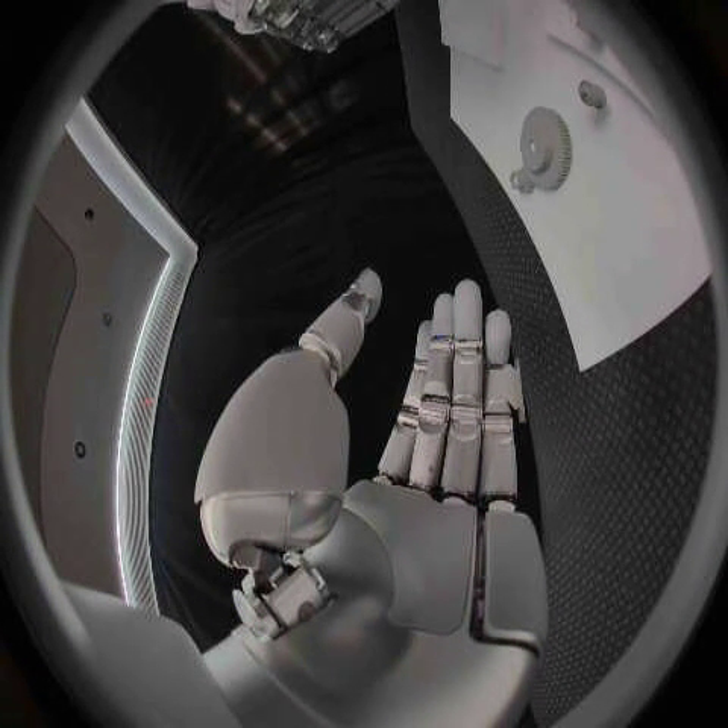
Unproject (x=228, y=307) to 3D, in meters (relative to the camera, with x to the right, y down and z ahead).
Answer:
(-0.775, -0.255, 0.978)

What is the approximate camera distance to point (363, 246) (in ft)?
2.76

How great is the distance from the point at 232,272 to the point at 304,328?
2.233 feet

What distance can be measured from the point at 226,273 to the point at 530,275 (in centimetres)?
141.5

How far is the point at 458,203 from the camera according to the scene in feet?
1.20

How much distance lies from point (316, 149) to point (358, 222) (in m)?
0.55

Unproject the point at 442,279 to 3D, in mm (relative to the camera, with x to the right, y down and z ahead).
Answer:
(279, -254, 722)

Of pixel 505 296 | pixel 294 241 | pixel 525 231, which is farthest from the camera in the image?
pixel 294 241

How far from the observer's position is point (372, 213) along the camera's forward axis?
0.88 m

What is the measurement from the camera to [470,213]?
1.060 ft

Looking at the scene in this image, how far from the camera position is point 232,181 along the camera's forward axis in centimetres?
97.4

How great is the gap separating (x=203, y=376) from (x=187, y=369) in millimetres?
223

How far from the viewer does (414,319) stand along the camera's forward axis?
0.71 metres

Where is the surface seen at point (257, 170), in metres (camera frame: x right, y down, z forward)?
(-0.693, -0.972, 0.966)

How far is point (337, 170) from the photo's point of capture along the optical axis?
101.3 centimetres

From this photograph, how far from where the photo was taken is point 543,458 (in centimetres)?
21.2

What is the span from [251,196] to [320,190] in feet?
1.78

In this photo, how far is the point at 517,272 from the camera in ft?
0.73

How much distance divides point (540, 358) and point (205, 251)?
1924mm

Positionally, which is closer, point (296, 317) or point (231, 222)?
point (296, 317)

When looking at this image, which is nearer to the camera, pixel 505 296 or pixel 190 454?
pixel 505 296

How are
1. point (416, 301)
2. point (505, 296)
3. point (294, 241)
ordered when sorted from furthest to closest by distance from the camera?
point (294, 241) → point (416, 301) → point (505, 296)

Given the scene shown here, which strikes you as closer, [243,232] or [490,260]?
[490,260]
